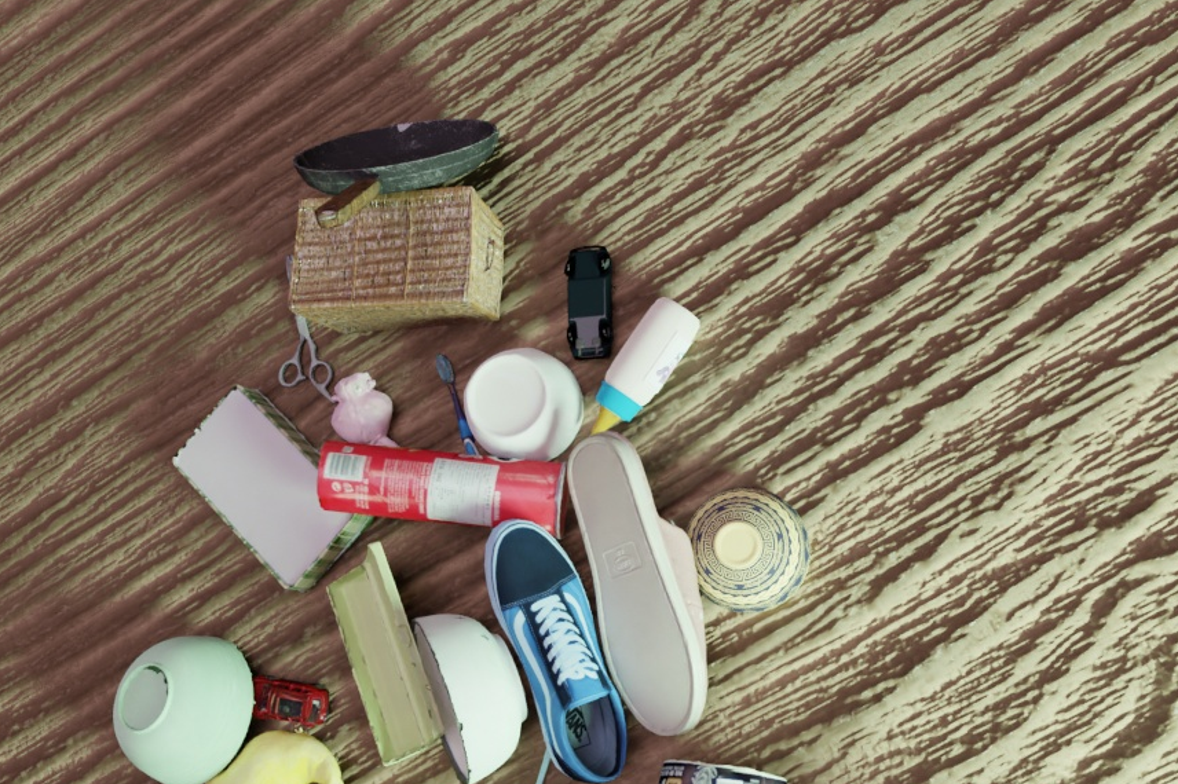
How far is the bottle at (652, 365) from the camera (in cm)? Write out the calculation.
Endpoints: (682, 305), (594, 433)
Physical size ≈ 14.5 cm
Apparent size = √((682 − 594)² + (433 − 305)²) = 155 px
Focal length ≈ 1260 px
Distance from the camera = focal length × physical size ÷ apparent size = 1260 × 14.5 ÷ 155 = 117.9 cm
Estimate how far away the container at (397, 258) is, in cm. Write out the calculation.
Endpoints: (290, 267), (504, 250)
Physical size ≈ 21.3 cm
Apparent size = √((504 − 290)² + (267 − 250)²) = 215 px
Distance from the camera = focal length × physical size ÷ apparent size = 1260 × 21.3 ÷ 215 = 124.8 cm
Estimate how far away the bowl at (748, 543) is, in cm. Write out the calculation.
Endpoints: (748, 488), (748, 613)
Physical size ≈ 11.1 cm
Apparent size = 613 − 488 = 125 px
Distance from the camera = focal length × physical size ÷ apparent size = 1260 × 11.1 ÷ 125 = 111.9 cm
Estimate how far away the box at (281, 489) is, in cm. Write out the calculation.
Endpoints: (208, 414), (337, 558)
Physical size ≈ 19.7 cm
Apparent size = √((337 − 208)² + (558 − 414)²) = 193 px
Distance from the camera = focal length × physical size ÷ apparent size = 1260 × 19.7 ÷ 193 = 128.6 cm
